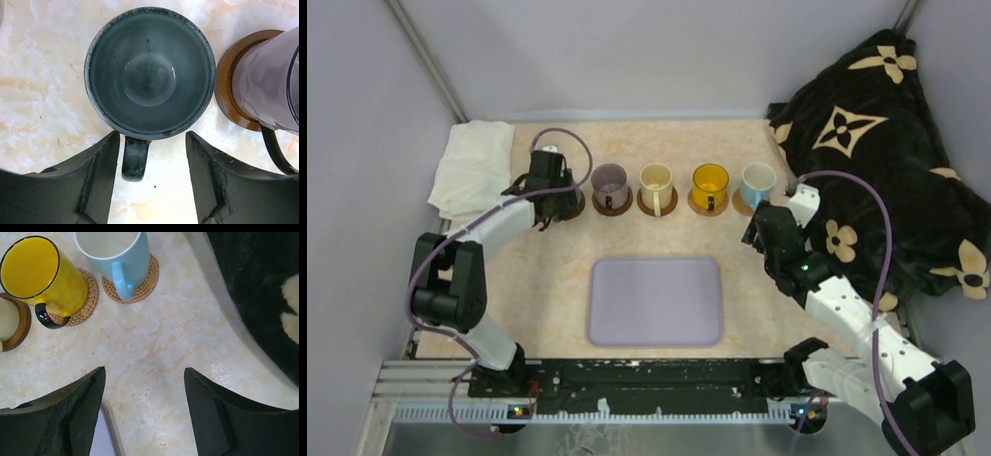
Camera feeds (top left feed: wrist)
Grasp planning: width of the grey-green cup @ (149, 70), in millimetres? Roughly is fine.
77 mm.

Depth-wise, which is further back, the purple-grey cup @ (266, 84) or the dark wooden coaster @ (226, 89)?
The dark wooden coaster.

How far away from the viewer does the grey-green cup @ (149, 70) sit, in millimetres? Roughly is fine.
151 mm.

